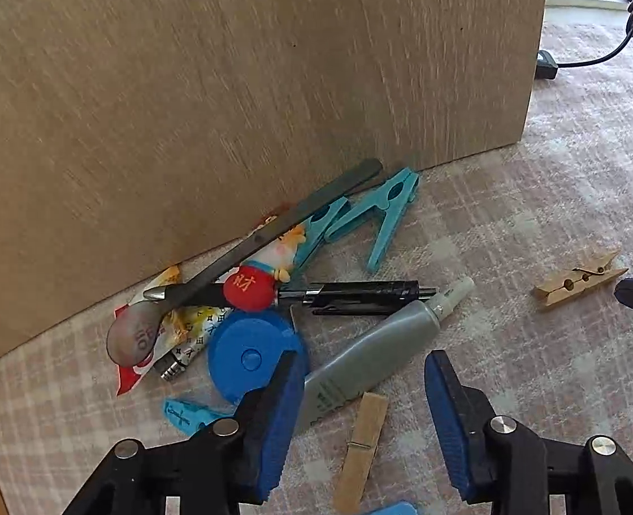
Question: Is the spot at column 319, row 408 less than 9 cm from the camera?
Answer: no

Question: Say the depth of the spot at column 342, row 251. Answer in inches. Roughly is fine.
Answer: roughly 7 in

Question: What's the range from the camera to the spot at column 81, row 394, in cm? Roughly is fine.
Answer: roughly 19 cm

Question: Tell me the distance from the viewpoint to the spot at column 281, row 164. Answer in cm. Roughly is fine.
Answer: roughly 16 cm

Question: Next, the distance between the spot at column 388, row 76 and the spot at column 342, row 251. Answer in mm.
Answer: roughly 91 mm

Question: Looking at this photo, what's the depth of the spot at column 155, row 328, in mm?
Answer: roughly 177 mm

